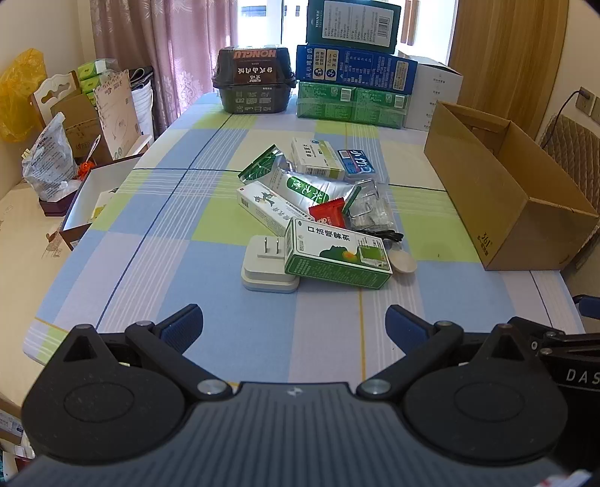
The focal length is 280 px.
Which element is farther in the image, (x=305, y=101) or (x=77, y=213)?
(x=77, y=213)

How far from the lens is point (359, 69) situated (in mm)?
542

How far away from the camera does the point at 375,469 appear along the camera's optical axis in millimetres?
36

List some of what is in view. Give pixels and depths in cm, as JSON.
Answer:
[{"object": "green box", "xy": [337, 255], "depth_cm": 28.2}]

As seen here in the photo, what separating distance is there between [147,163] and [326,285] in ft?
1.412

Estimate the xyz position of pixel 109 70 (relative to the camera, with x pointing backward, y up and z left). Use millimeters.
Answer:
(-1016, 874, 959)

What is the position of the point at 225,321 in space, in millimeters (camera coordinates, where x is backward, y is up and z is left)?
(-275, -86, 72)

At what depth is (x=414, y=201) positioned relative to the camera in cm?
43.4

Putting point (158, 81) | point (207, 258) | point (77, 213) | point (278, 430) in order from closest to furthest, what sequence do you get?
point (278, 430)
point (207, 258)
point (77, 213)
point (158, 81)

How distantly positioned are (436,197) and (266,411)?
48.4 cm

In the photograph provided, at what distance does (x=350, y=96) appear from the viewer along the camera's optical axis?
23.04 inches

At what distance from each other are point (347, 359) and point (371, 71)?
593 mm

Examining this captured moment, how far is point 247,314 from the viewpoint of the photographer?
28.2 cm

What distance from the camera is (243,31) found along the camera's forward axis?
1270 mm

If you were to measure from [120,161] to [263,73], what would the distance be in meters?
0.598

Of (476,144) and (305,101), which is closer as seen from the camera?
(476,144)

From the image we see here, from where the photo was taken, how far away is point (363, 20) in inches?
17.80

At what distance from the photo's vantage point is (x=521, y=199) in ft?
0.826
